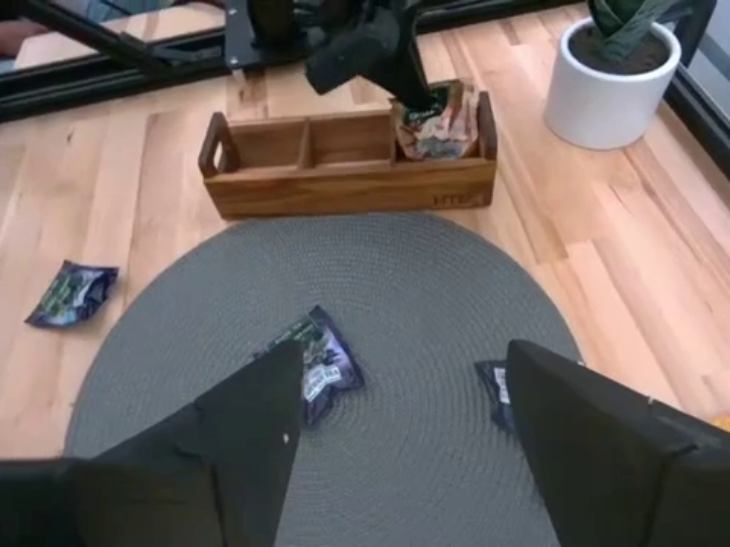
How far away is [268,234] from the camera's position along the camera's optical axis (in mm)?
437

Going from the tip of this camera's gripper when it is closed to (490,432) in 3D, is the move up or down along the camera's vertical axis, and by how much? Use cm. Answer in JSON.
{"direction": "down", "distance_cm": 8.6}

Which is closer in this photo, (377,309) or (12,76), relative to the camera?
(377,309)

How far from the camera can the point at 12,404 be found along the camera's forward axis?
376 millimetres

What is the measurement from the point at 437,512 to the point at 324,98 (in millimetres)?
421

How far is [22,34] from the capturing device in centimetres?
67.7

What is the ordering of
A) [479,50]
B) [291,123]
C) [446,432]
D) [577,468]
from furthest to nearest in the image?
[479,50] → [291,123] → [446,432] → [577,468]

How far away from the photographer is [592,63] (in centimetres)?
41.1

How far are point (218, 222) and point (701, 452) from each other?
43.6 centimetres

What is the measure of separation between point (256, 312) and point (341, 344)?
80mm

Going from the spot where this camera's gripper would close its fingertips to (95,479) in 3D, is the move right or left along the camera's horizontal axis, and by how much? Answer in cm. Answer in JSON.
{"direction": "left", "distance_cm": 2.9}

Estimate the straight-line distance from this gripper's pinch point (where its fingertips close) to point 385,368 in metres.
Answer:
0.253

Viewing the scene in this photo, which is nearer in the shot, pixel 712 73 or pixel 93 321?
pixel 93 321

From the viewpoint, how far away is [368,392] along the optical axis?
13.69 inches

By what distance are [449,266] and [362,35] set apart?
0.629 ft

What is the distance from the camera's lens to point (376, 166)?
1.316 feet

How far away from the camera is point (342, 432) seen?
33.4 centimetres

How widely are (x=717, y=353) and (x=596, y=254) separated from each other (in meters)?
0.106

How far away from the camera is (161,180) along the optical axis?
0.495 metres

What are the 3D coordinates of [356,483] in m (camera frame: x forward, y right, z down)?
(0.316, -0.006, 0.136)

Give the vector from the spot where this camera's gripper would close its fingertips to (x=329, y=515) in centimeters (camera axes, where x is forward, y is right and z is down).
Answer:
(19.8, -3.3, 13.3)

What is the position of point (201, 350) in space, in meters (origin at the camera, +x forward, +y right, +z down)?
(0.381, -0.127, 0.060)

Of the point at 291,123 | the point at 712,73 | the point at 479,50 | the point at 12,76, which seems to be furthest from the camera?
the point at 712,73

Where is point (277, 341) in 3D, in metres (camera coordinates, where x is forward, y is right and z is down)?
(0.377, -0.067, 0.052)

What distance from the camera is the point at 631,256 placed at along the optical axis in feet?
1.268

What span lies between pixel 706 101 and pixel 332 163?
345 millimetres

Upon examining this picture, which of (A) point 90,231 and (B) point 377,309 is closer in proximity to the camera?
(B) point 377,309
